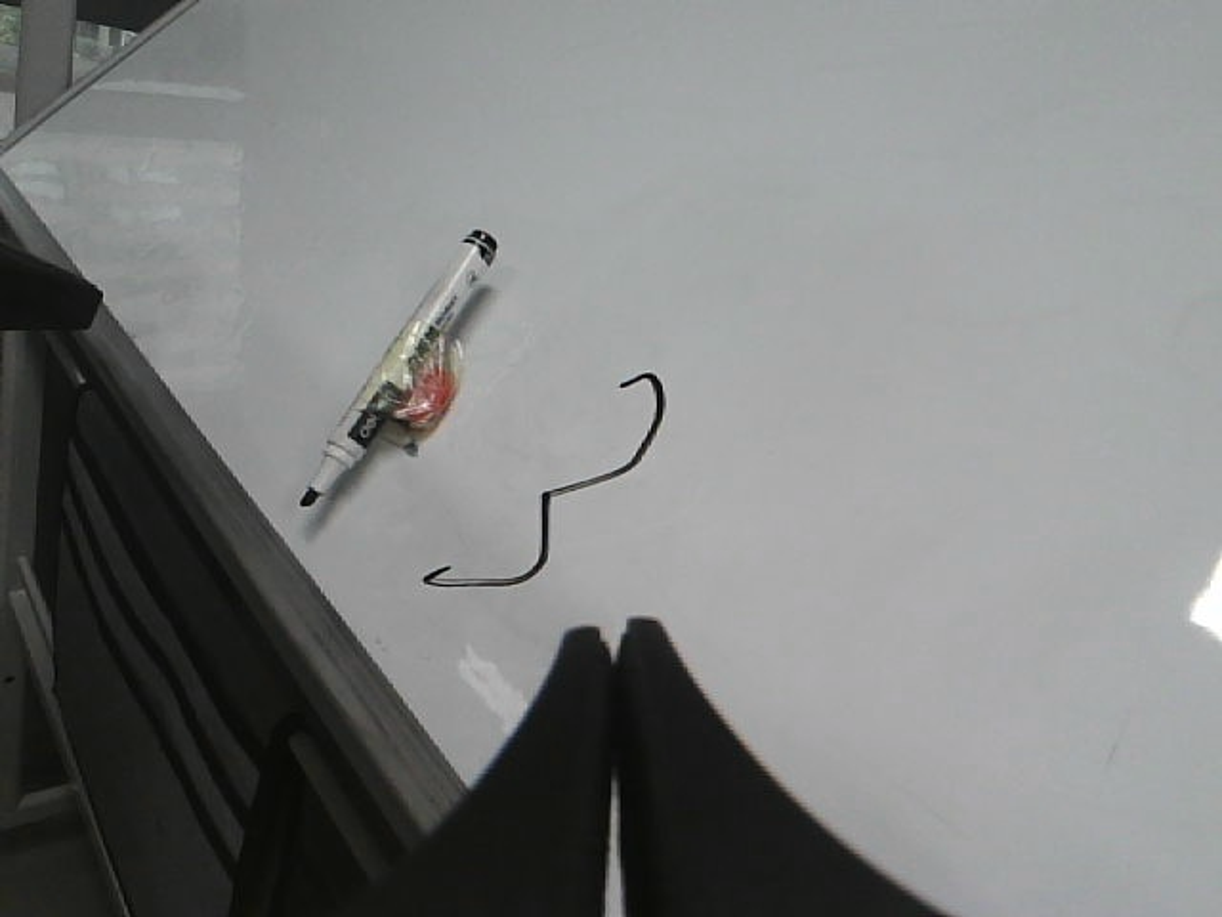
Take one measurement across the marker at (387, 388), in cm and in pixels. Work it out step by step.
Actual size ≈ 13.5 cm
Edges: (310, 506), (487, 236)
Size in the image = √((487 − 310)² + (506 − 236)²) = 323 px
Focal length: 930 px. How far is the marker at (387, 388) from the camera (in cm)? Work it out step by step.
Depth = focal length × actual size / size in the image = 930 × 13.5 / 323 = 38.9 cm
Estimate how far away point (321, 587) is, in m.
0.361
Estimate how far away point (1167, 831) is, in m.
0.216
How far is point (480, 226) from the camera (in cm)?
45.6
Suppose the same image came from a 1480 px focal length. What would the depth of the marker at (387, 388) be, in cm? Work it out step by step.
Depth = focal length × actual size / size in the image = 1480 × 13.5 / 323 = 61.9 cm
